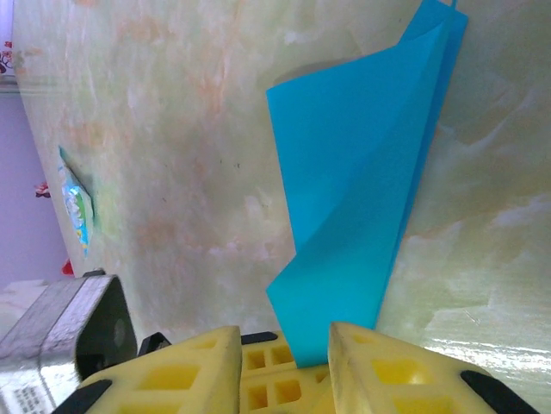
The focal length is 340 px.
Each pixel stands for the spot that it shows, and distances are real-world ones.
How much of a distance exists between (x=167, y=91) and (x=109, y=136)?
136 millimetres

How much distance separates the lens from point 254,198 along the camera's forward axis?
18.8 cm

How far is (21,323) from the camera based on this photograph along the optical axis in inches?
4.01

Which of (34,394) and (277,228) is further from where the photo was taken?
(277,228)

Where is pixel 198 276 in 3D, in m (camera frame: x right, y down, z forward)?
(-0.061, 0.053, 0.257)

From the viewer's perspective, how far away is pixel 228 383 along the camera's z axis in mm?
76

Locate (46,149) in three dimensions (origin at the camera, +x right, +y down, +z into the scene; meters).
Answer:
(-0.401, -0.100, 0.574)

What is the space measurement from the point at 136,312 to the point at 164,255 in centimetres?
14.2

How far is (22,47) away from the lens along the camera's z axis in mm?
532

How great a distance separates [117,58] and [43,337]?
0.839ft

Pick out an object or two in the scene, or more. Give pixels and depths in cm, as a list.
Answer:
- packet [76, 203]: 40.9 cm

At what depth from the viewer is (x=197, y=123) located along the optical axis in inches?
8.40

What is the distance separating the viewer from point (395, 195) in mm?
118

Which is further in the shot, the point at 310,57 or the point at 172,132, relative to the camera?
the point at 172,132

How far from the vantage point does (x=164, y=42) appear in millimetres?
222

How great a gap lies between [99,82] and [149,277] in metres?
0.197

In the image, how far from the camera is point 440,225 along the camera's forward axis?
0.116 meters

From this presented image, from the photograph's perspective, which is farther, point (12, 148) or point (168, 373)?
point (12, 148)
